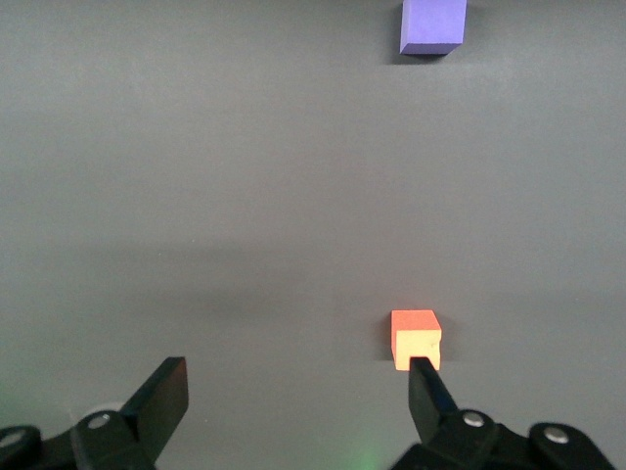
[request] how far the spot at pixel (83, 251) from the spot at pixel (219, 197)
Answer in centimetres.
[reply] The actual distance between the spot at pixel (83, 251) and the spot at pixel (219, 197) is close to 23.9 cm.
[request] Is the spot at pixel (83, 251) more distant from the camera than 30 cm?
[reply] yes
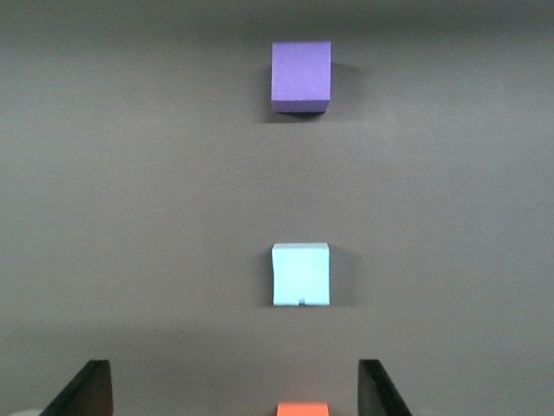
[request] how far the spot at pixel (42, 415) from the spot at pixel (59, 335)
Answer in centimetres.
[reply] The actual distance between the spot at pixel (42, 415) and the spot at pixel (59, 335) is close to 47.5 cm.
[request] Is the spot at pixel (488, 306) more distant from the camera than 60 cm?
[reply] no
